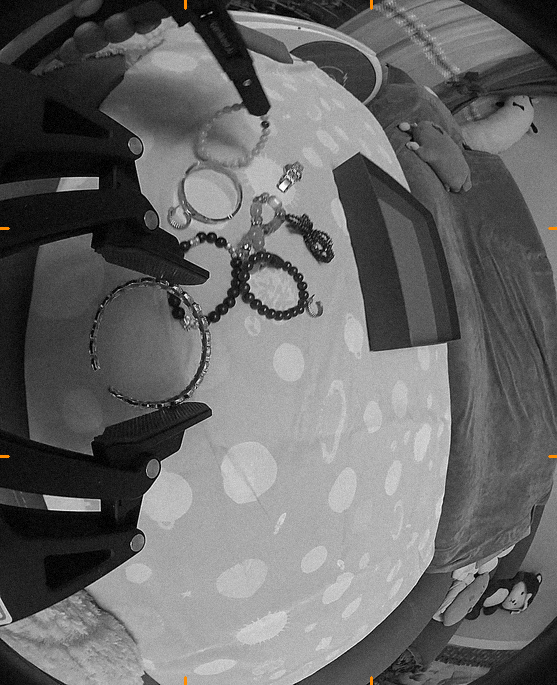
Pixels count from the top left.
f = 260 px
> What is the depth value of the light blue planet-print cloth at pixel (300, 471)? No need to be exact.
~197mm
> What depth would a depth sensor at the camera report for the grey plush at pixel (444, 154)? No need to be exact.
~774mm
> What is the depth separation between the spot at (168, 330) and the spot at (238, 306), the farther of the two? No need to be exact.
~30mm
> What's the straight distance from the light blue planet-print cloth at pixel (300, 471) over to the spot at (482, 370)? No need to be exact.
~1010mm
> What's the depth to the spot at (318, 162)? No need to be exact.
~275mm
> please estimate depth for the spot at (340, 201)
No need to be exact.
~283mm
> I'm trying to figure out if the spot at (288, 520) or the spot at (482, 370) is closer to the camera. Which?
the spot at (288, 520)
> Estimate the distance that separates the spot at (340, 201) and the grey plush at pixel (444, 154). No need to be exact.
~1111mm
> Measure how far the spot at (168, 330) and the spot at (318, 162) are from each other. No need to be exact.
~281mm
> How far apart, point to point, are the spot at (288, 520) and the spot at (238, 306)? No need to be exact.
~176mm
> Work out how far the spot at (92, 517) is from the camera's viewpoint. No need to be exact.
~53mm
